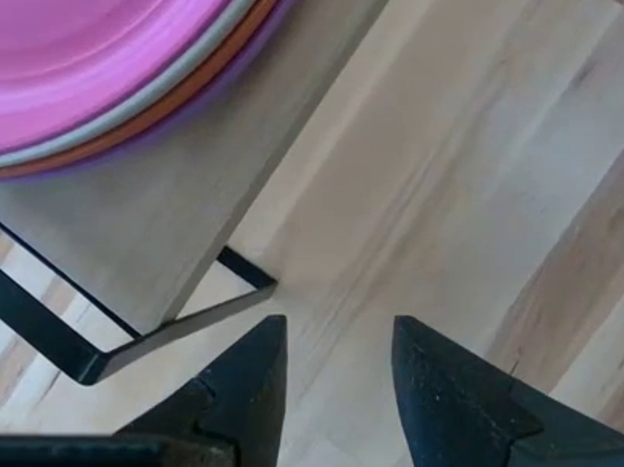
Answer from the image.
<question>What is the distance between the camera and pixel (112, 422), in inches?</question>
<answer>12.3 in</answer>
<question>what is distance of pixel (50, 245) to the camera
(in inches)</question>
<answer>6.4 in</answer>
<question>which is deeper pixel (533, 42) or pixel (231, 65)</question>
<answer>pixel (533, 42)</answer>
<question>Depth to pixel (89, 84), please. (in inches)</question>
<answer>4.9 in</answer>
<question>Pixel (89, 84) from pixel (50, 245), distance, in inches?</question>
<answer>2.5 in</answer>
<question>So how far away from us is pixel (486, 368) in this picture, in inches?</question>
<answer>3.1 in</answer>
